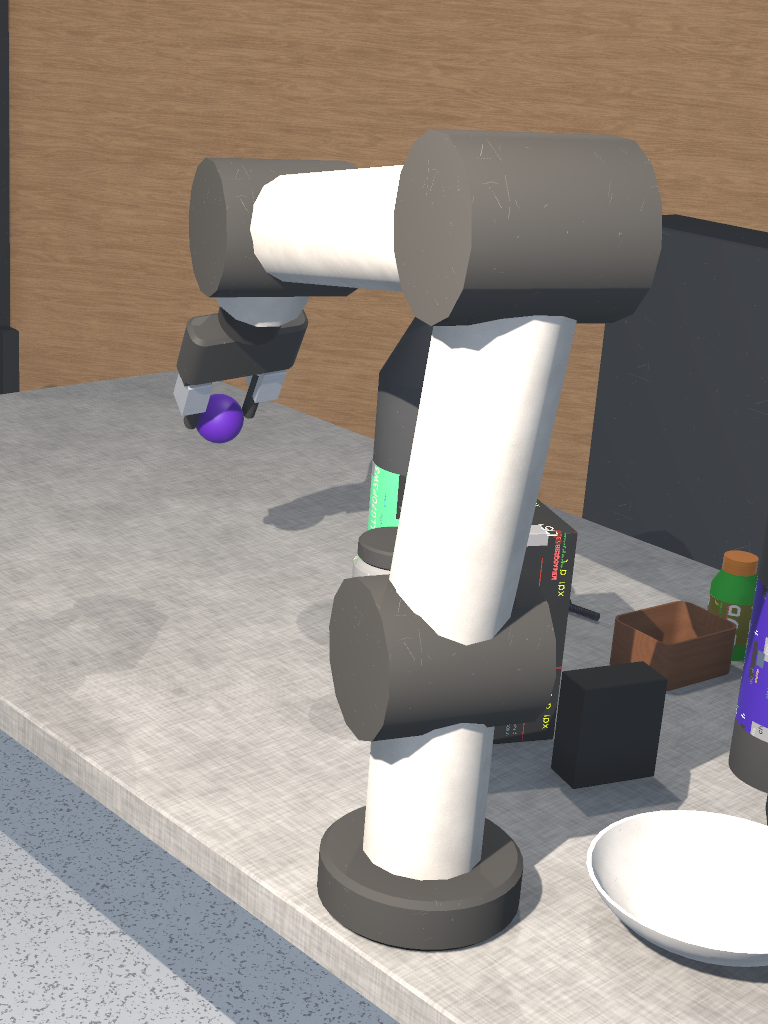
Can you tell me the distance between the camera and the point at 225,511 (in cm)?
169.7

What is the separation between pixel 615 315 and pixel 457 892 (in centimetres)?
36.6

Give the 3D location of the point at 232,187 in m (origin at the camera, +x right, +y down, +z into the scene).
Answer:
(-0.105, -0.225, 1.106)

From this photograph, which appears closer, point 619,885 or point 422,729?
point 422,729

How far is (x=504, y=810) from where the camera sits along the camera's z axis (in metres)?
1.134

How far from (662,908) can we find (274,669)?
1.406 feet

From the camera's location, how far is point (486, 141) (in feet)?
2.596

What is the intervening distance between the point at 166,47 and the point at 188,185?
32.3 centimetres

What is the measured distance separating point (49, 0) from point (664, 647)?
9.656 ft

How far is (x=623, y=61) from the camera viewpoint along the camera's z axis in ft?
11.852

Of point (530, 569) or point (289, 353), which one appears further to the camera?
point (289, 353)

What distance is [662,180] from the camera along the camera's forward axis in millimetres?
3682

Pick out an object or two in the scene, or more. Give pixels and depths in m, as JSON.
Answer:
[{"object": "bolt", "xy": [583, 612], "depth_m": 1.480}, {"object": "bowl", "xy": [688, 883], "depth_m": 1.052}]

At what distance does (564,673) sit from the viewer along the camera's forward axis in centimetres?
117.0

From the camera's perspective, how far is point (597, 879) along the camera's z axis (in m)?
1.005

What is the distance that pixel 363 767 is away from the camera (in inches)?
46.45

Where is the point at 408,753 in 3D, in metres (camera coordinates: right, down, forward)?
(0.015, 0.144, 0.951)

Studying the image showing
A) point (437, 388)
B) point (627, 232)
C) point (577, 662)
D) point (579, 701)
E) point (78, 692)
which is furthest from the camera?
point (577, 662)
